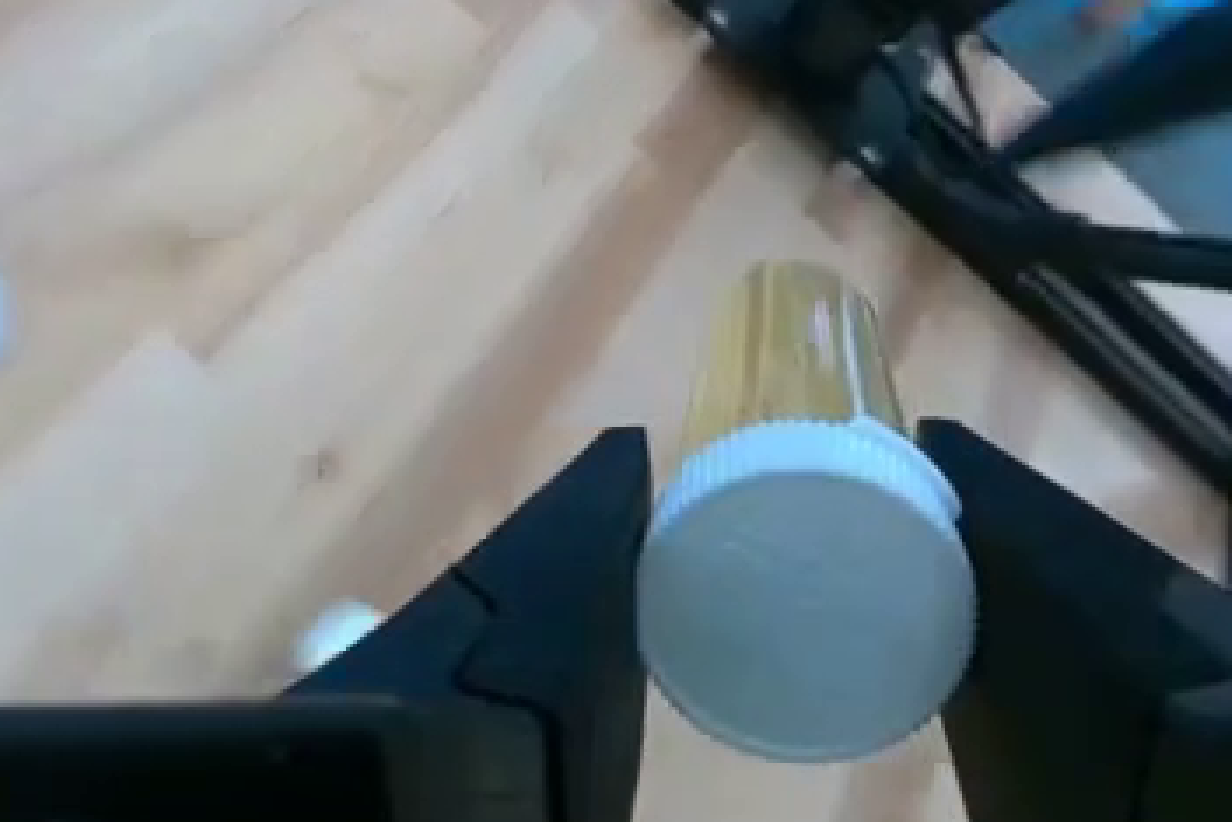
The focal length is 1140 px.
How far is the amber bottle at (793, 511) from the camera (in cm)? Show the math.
Physical size: about 2.4 cm
Endpoints: (671, 474), (976, 568)
Size in pixels = sqrt((976 - 671)^2 + (568 - 474)^2) = 319 px
Depth = focal length * physical size / size in pixels = 1140 * 2.4 / 319 = 8.6 cm
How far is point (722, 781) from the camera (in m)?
0.42
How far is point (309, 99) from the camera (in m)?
0.46
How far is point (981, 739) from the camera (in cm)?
8.7
